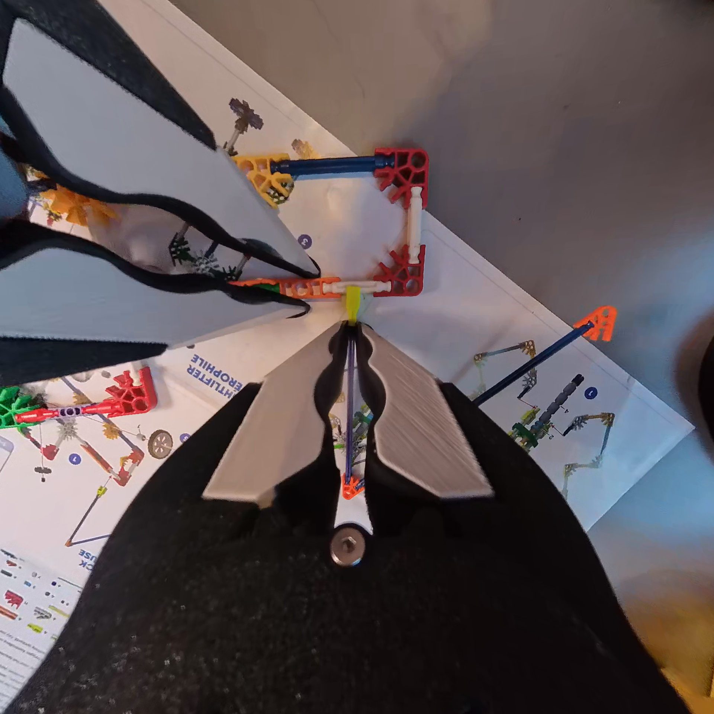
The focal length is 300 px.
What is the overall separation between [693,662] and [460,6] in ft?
1.314

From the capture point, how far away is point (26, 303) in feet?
0.237

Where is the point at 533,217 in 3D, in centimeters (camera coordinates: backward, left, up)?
(-14.3, -8.4, 6.7)

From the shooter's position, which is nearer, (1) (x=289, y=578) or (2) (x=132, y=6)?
(1) (x=289, y=578)

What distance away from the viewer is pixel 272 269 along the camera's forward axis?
0.148 m

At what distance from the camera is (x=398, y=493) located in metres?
0.069

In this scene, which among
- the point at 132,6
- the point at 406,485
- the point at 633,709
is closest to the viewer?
the point at 633,709

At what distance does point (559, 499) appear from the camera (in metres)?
0.064

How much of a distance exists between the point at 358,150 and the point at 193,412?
0.157 m

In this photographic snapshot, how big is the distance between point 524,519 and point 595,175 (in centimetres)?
16.1

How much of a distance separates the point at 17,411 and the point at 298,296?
15.8 cm

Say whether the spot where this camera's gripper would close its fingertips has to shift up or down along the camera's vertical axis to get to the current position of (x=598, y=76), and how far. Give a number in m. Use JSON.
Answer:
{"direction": "up", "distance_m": 0.108}

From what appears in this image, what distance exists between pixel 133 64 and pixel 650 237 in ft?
0.685

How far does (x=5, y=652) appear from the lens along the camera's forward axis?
0.643 feet

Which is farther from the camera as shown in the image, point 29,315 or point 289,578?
point 29,315

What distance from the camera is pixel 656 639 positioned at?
19.5 cm

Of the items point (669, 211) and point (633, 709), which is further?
point (669, 211)

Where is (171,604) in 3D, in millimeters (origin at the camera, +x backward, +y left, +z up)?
(-45, 28, -37)

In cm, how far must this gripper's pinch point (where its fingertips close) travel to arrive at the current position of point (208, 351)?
7.9

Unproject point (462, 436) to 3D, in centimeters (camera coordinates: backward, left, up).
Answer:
(-7.8, -2.7, -2.1)

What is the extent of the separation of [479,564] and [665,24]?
0.221 m

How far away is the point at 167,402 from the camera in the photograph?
0.163 meters

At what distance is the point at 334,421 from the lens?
16.6cm

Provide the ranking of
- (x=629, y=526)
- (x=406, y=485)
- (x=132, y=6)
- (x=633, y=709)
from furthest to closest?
(x=629, y=526) > (x=132, y=6) > (x=406, y=485) > (x=633, y=709)

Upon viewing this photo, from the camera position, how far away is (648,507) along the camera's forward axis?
0.175 m

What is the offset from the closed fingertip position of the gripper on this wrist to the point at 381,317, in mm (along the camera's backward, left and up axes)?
(-1, -12, 6)

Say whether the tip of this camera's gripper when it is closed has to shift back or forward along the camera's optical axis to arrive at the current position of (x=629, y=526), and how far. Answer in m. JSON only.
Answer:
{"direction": "forward", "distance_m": 0.025}
